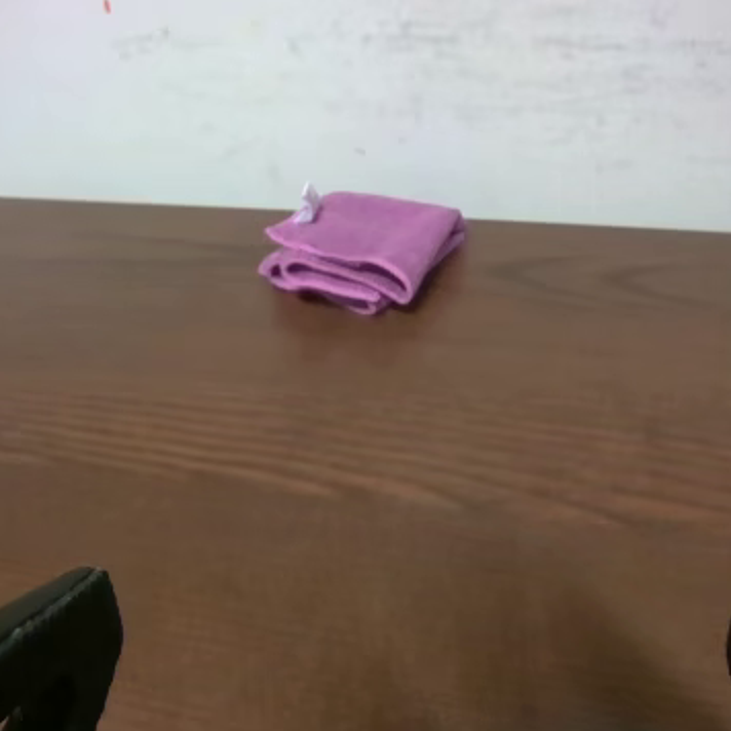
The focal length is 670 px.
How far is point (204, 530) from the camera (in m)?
0.313
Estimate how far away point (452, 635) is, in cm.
26.6
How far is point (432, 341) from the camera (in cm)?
44.4
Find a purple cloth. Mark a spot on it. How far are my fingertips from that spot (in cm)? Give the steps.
Where the fingertips would meet: pixel (413, 605), depth ≈ 9.5 cm
Purple cloth: pixel (358, 255), depth ≈ 45.4 cm
Ahead = object depth - fingertip depth = 45.4 - 9.5 = 35.9 cm
Right of the fingertips ≈ -4.1 cm
Down from the fingertips ≈ -11.1 cm
Total distance = √(ahead² + right² + down²) = √(35.9² + (-4.1)² + (-11.1)²) = 37.8 cm
